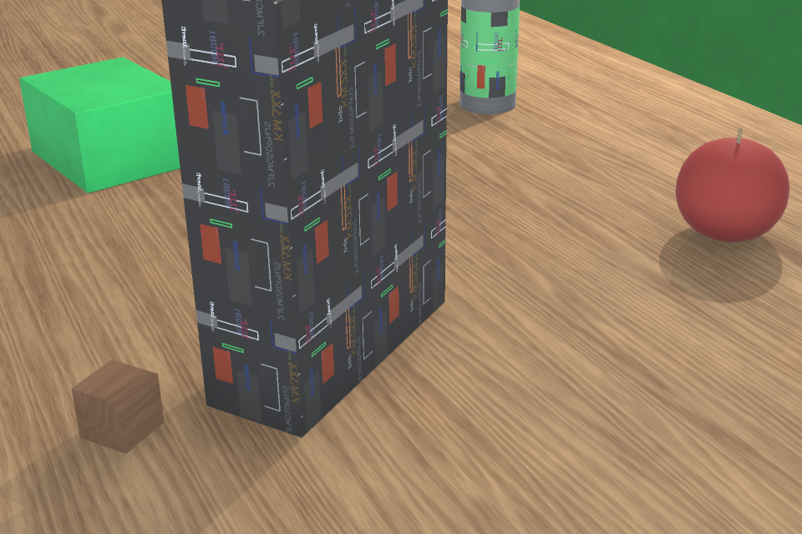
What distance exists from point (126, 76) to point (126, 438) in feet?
1.348

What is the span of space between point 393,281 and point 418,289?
0.107 ft

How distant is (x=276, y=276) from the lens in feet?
1.643

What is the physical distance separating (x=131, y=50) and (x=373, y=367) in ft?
2.201

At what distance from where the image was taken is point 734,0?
4.392ft

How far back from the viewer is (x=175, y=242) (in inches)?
28.92

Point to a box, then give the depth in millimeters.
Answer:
(102, 123), 795 millimeters

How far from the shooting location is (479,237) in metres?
0.737

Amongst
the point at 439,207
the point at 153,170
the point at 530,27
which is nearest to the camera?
the point at 439,207

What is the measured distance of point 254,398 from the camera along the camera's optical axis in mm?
542

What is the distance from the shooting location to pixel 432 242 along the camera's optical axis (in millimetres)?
623

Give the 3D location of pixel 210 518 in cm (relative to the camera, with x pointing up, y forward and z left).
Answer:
(-11.2, 48.6, 8.5)

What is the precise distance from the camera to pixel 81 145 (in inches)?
31.17

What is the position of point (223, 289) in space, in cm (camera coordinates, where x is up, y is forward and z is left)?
(-1.1, 52.1, 8.4)

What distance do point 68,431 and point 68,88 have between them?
0.370 meters

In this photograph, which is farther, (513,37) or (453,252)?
(513,37)

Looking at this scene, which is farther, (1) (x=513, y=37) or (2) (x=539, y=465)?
(1) (x=513, y=37)

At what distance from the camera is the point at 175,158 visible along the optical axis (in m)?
0.843
